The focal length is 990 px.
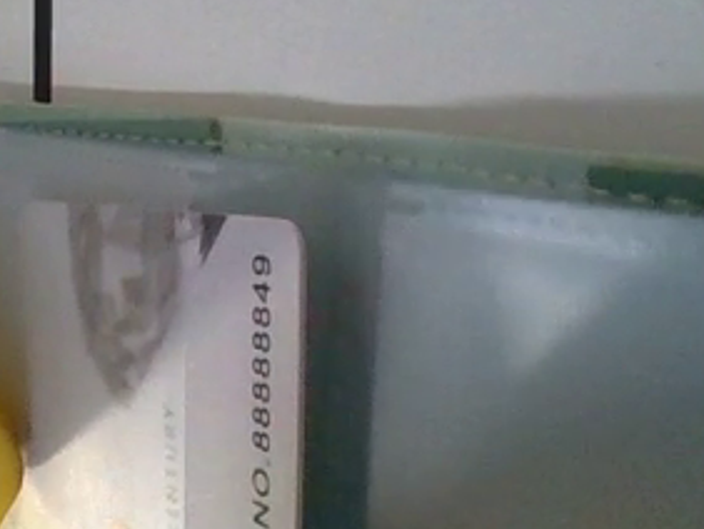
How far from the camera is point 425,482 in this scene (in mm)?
89

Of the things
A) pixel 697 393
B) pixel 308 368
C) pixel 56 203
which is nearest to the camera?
pixel 697 393

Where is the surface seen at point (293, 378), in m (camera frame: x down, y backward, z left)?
(0.010, -0.089, 0.005)

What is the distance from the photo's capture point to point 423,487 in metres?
0.089

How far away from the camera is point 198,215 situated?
9.7cm

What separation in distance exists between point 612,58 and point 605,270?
0.056ft

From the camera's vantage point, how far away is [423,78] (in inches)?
3.61

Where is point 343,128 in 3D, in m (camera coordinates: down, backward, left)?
(-0.013, -0.097, 0.001)

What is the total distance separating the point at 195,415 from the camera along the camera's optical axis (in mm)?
99

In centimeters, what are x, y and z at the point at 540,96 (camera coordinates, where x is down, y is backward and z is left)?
(-1.4, -8.5, -1.6)

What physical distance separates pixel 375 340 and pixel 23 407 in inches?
2.26

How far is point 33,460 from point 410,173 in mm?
67

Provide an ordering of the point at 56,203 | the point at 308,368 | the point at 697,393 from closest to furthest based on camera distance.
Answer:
1. the point at 697,393
2. the point at 308,368
3. the point at 56,203

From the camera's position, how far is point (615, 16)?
80mm

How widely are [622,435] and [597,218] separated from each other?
17 mm

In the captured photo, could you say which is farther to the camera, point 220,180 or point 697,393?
point 220,180

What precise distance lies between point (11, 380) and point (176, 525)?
0.037 metres

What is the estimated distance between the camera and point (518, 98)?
0.282ft

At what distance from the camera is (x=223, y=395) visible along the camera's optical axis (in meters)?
0.096

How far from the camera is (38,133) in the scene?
121 mm

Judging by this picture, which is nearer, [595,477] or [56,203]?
[595,477]
